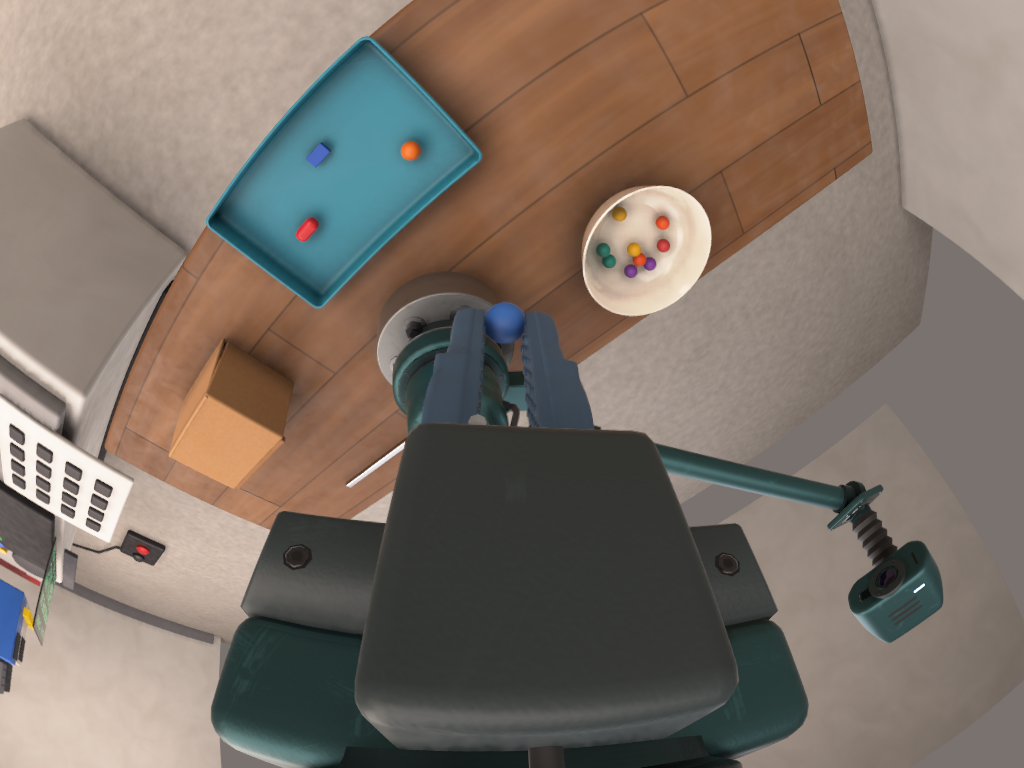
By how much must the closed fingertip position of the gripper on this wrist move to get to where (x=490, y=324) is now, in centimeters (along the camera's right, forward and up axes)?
(-0.5, -1.3, 0.0)

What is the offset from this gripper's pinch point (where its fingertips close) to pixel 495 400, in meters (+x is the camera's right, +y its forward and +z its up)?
(-0.010, 0.186, -0.035)

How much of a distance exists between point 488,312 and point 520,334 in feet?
0.047

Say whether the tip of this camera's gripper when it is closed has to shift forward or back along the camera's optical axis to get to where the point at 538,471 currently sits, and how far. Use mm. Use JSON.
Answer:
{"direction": "back", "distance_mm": 122}

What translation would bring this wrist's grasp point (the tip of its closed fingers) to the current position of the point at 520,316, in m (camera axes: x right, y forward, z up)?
(0.006, -0.012, 0.003)

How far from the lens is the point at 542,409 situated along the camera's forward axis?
11.0cm

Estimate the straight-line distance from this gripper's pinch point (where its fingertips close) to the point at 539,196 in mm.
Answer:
279

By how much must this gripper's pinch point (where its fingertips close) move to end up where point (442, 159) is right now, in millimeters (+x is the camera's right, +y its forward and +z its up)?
(-59, 177, 180)

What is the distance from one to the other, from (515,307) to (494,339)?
0.047ft

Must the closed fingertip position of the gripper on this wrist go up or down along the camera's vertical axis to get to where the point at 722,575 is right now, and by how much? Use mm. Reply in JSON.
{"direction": "down", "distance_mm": 52}

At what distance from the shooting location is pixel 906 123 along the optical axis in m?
1.043

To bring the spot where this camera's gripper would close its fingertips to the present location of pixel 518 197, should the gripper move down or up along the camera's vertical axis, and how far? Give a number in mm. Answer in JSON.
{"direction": "up", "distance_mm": 160}

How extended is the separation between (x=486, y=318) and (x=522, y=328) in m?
0.014

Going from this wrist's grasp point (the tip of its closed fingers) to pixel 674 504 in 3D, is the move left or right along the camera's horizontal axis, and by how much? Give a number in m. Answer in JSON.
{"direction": "right", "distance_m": 0.021}

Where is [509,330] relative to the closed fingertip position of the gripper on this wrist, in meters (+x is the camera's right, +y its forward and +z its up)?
(0.002, -0.014, -0.002)

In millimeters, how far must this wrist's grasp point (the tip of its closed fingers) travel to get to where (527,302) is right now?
317

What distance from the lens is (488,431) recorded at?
50 millimetres

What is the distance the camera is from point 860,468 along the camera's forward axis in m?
2.859

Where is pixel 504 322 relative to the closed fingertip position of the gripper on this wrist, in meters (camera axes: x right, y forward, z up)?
(0.001, -0.015, 0.001)

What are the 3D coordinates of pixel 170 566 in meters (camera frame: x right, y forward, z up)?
(-2.544, 2.250, -1.359)
